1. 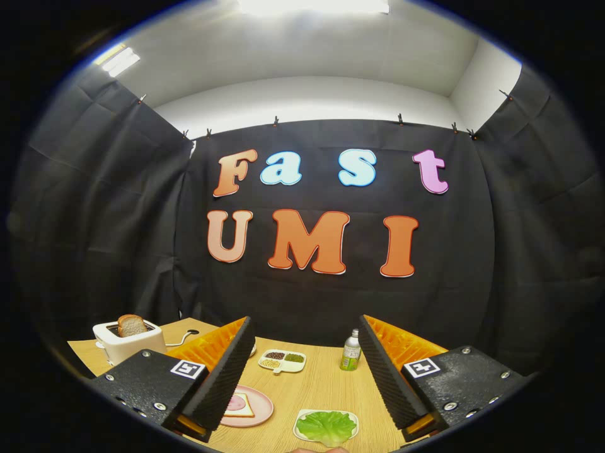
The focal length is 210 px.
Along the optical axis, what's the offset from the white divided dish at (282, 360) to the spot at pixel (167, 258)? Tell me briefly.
56.3 cm more distance.
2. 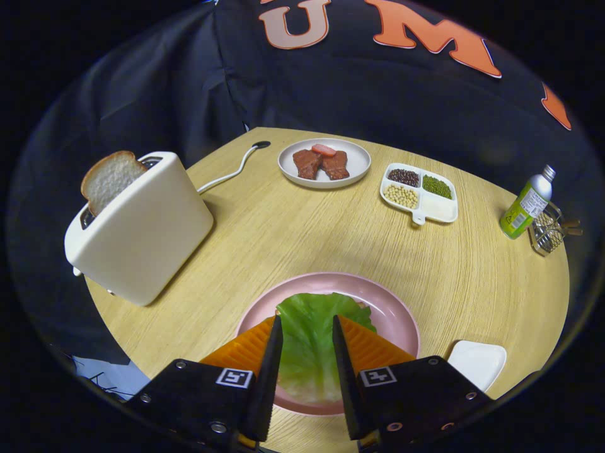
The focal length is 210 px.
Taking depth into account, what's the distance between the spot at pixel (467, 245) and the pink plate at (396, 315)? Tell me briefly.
About 20.2 cm.
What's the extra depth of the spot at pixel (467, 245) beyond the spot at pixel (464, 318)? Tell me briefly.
Approximately 7.6 cm.
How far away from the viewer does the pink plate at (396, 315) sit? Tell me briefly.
About 19.7 cm from the camera.
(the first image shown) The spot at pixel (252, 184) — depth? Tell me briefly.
The camera is 113.2 cm from the spot at pixel (252, 184).
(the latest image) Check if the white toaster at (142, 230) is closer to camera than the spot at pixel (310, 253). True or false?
true
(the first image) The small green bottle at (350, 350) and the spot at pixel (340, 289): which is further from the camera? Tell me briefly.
Looks like the spot at pixel (340, 289).
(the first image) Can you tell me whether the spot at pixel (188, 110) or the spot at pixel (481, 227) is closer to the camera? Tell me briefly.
The spot at pixel (481, 227) is nearer the lens.
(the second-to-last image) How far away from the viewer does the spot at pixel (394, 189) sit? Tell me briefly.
Estimated at 91.9 cm.
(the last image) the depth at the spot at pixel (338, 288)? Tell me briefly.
The depth is 23.5 cm.
